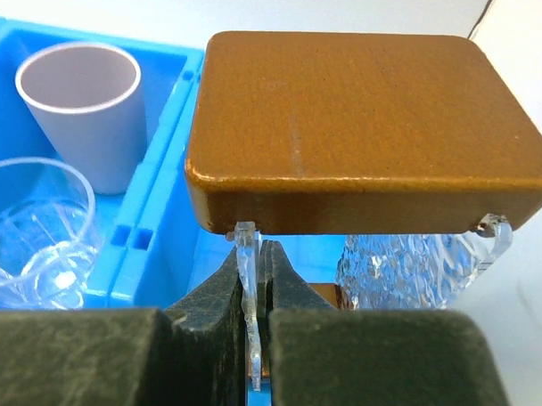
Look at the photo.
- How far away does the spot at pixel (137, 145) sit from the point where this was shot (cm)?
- approximately 27.4 cm
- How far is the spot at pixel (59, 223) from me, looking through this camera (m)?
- approximately 0.248 m
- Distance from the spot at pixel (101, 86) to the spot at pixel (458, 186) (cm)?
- approximately 28.0 cm
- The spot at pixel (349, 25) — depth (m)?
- approximately 0.355 m
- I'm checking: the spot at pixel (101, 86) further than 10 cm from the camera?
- yes
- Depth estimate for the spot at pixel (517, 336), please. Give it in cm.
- approximately 21.7 cm
